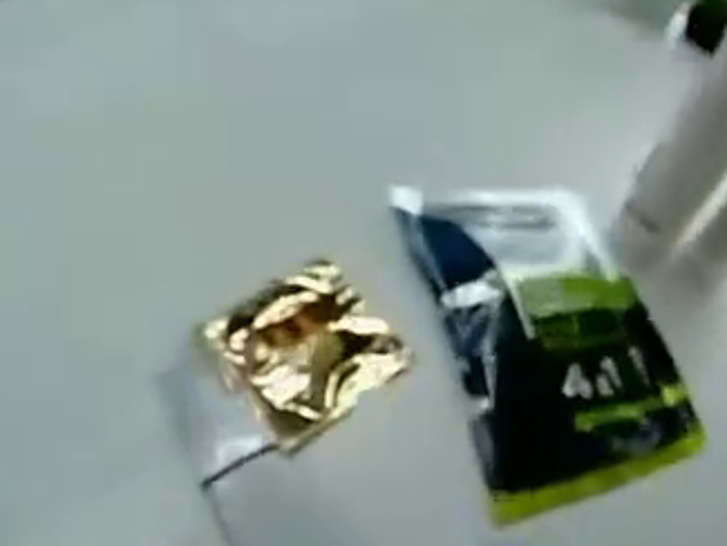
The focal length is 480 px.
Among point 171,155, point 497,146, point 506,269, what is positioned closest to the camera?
point 506,269

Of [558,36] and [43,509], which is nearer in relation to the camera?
[43,509]

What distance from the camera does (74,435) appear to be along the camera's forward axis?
144 mm

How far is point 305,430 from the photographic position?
0.158 metres

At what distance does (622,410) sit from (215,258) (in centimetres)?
18.9

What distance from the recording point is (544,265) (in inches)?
8.69

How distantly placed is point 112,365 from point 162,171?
117mm

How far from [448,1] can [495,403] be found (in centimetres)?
48.3

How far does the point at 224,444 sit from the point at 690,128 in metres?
0.234

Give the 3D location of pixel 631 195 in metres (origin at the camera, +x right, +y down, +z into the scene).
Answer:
(0.138, -0.046, 0.217)

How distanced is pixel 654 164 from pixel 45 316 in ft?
0.949

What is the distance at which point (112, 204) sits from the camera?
21.8 centimetres

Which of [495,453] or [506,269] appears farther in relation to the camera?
[506,269]

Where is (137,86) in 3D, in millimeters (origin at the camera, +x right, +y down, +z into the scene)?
(-155, -142, 296)

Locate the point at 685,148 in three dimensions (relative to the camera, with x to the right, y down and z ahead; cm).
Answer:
(14.6, -6.5, 17.7)

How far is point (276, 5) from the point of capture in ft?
1.350

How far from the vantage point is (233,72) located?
1.021ft

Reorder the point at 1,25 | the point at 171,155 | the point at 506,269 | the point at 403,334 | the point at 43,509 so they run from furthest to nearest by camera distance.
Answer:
1. the point at 1,25
2. the point at 171,155
3. the point at 506,269
4. the point at 403,334
5. the point at 43,509

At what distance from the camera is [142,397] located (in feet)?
0.518

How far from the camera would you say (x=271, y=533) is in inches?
5.28

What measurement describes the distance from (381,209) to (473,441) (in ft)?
0.392

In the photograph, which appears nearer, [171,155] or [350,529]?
[350,529]

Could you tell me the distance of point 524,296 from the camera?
8.08 inches
